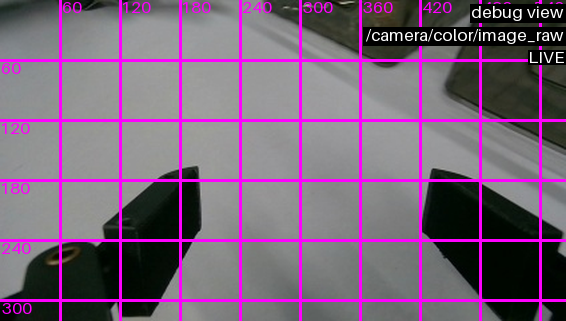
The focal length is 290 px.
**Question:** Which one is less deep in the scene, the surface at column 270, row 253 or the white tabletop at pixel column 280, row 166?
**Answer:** the surface at column 270, row 253

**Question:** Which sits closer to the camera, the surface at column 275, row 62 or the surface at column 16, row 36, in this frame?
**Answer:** the surface at column 275, row 62

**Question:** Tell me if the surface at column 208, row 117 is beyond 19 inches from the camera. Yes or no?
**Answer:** no

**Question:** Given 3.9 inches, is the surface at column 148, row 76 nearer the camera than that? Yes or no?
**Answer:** no

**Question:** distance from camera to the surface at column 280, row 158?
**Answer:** approx. 6.6 inches

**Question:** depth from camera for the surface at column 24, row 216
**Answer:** approx. 6.3 inches

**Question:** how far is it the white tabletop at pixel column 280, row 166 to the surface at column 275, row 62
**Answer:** approx. 4.0 inches

